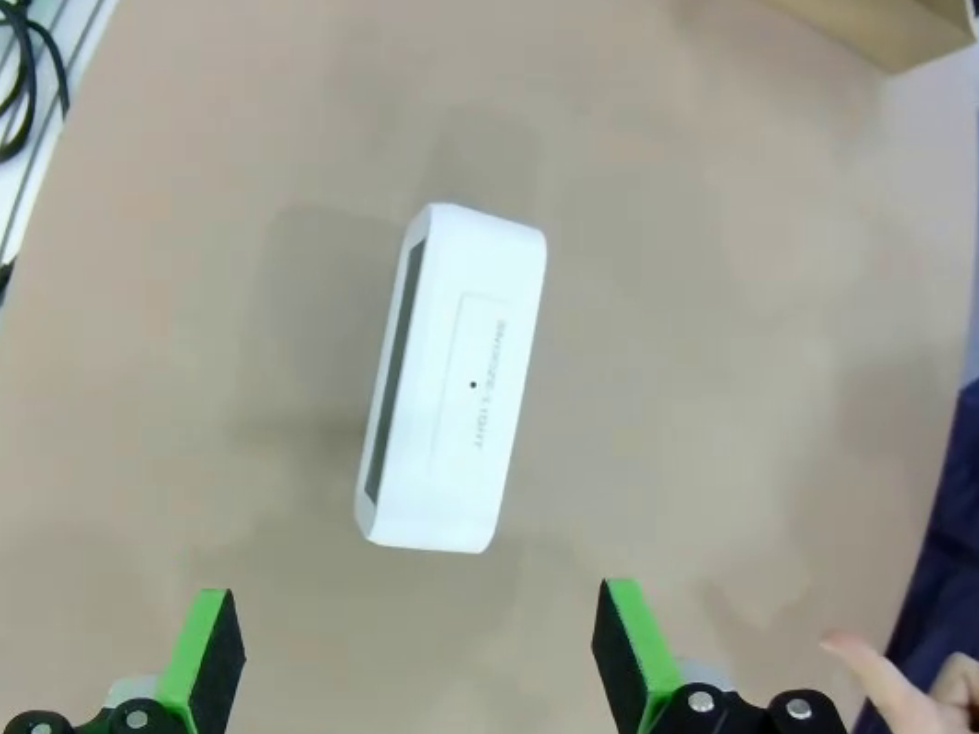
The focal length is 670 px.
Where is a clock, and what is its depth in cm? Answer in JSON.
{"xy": [453, 379], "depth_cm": 24.5}
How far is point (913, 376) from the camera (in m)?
0.37
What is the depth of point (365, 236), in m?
0.31
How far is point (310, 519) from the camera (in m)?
0.31
